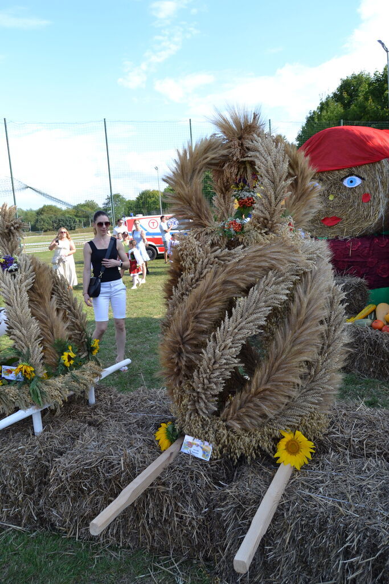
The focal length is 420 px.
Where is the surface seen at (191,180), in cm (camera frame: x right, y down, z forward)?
(-2, -64, 240)

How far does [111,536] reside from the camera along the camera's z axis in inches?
86.8

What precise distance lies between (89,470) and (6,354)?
110cm

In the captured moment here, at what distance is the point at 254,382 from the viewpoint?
6.79ft

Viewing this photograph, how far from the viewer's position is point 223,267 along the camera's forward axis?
2.18m

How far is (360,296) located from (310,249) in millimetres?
2974

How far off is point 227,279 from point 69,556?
164 centimetres

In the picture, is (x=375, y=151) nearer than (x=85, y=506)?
No

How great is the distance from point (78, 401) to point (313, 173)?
2.31m

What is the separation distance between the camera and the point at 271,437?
2.10 m

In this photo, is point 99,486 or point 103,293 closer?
point 99,486

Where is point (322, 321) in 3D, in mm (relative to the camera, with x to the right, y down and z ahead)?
(701, 163, 2291)

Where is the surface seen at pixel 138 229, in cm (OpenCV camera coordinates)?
(-150, -167, 1123)

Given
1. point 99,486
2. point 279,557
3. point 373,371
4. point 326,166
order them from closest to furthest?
point 279,557 → point 99,486 → point 373,371 → point 326,166

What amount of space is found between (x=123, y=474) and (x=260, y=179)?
1717mm

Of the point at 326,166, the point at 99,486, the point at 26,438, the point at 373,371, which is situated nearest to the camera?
the point at 99,486

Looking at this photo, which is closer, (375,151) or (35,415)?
(35,415)

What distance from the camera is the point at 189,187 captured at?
2381 mm

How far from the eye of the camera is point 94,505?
7.41 ft

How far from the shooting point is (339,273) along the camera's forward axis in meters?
5.20

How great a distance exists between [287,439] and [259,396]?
271mm

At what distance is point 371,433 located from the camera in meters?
2.38

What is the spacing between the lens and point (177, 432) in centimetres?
226
